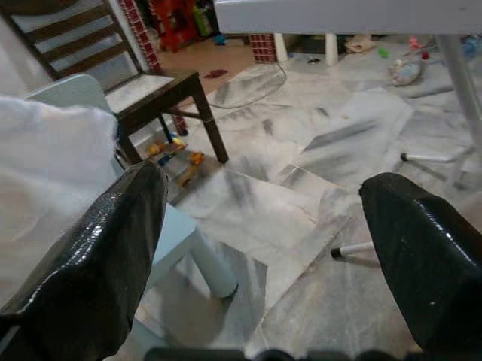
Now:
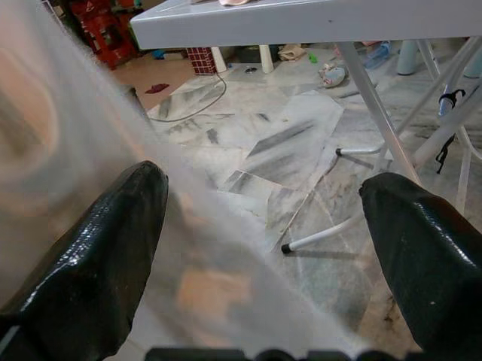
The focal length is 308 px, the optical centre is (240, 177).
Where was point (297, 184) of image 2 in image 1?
[353, 186]
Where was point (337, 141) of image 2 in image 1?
[402, 145]
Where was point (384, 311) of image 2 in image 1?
hidden
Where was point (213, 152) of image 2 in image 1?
[267, 143]
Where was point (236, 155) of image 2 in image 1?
[291, 148]
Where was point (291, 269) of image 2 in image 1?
[338, 275]
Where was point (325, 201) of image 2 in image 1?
hidden
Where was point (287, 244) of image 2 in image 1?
[337, 248]
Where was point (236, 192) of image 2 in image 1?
[288, 186]
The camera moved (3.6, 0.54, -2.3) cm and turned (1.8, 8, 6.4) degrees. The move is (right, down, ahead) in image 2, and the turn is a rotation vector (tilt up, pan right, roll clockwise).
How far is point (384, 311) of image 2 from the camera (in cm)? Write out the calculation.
Match in image 1: hidden, so can't triangulate
Depth by eye ≈ 77.3 cm
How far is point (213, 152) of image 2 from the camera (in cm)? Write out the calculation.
Match in image 1: (267, 143)
Lens distortion: small
Corrected for the turn = (267, 143) rotated by (-1.8, -8, -6.4) degrees = (221, 152)
Shift in x = 221 - 213 = 8 px, too small to triangulate
Depth by eye ≈ 144.4 cm
